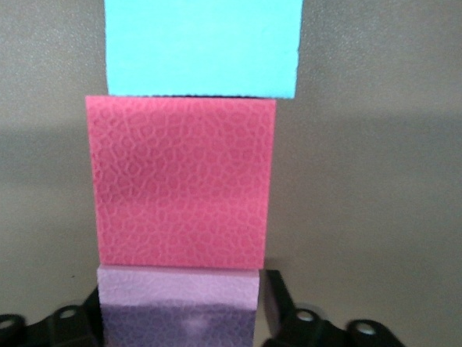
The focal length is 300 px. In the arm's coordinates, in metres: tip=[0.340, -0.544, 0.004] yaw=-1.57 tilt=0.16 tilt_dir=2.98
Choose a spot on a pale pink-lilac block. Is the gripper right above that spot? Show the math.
Pale pink-lilac block: pixel (179, 307)
Going straight down, the gripper lands at: (197, 277)
Error right in the picture ~ 0.000 m
Error up in the picture ~ 0.028 m, ignoring height (the point only appears below the landing spot because of the viewpoint)
Picture right, in the arm's axes = (cos(yaw), sin(yaw)) = (cos(-1.57), sin(-1.57)) = (0.001, -1.000)
Picture up, in the arm's axes = (-sin(yaw), cos(yaw)) = (1.000, 0.001)
Move = error right * picture right + error up * picture up = 0.000 * (0.001, -1.000) + 0.028 * (1.000, 0.001) = (0.028, 0.000) m
Target = tip + move = (0.340, -0.544) + (0.028, 0.000) = (0.368, -0.544) m
Distance to move = sqrt(0.028**2 + 0.000**2) = 0.028 m
Lined up (within 0.02 m)? 0.028 >= 0.02, so no
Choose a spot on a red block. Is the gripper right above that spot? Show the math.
Red block: pixel (180, 180)
Going straight down, the gripper lands at: (197, 277)
Error right in the picture ~ 0.003 m
Error up in the picture ~ 0.075 m
Picture right, in the arm's axes = (cos(yaw), sin(yaw)) = (cos(-1.57), sin(-1.57)) = (0.001, -1.000)
Picture up, in the arm's axes = (-sin(yaw), cos(yaw)) = (1.000, 0.001)
Move = error right * picture right + error up * picture up = 0.003 * (0.001, -1.000) + 0.075 * (1.000, 0.001) = (0.075, -0.003) m
Target = tip + move = (0.340, -0.544) + (0.075, -0.003) = (0.415, -0.547) m
Distance to move = sqrt(0.075**2 + (-0.003)**2) = 0.075 m
Lined up (within 0.02 m)? 0.075 >= 0.02, so no
